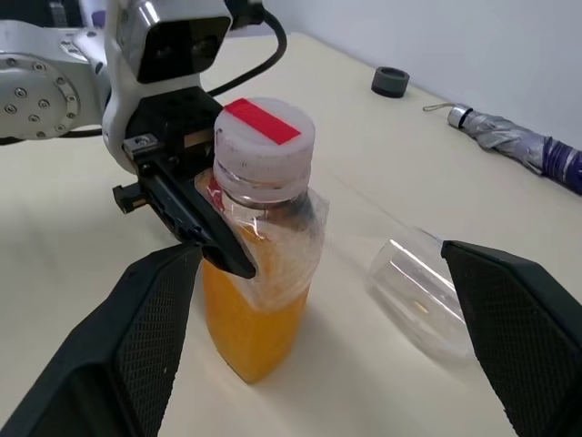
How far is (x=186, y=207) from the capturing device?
0.522 feet

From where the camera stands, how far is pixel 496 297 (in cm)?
7.7

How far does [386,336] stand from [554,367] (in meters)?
0.235

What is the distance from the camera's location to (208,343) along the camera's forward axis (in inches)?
10.12

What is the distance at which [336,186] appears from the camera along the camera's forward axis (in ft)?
1.424

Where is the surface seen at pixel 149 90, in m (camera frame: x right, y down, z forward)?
(-0.070, -0.065, 0.182)

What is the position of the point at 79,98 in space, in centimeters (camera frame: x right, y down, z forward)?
(-13.3, -7.6, 22.7)

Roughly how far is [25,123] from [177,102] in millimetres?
103

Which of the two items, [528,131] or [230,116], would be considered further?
[528,131]

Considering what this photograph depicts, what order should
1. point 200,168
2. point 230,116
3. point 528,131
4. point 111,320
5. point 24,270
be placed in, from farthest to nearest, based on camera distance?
1. point 528,131
2. point 24,270
3. point 200,168
4. point 230,116
5. point 111,320

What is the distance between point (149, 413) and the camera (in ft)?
0.215

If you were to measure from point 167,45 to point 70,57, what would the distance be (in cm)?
9.4

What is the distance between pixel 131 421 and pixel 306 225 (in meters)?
0.104

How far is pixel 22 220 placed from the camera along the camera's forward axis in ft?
1.051

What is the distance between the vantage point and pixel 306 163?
137 millimetres

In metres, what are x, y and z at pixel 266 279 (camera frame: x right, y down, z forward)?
(-0.009, 0.026, 0.153)

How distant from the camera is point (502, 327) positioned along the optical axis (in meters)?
0.075

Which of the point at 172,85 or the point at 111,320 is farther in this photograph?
the point at 172,85

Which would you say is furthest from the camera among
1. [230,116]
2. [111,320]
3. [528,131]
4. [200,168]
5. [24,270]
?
[528,131]

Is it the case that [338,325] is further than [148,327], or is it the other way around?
[338,325]

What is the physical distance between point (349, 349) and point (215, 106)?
0.644 feet

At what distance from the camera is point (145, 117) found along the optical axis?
181 mm

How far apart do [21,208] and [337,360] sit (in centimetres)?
31.6
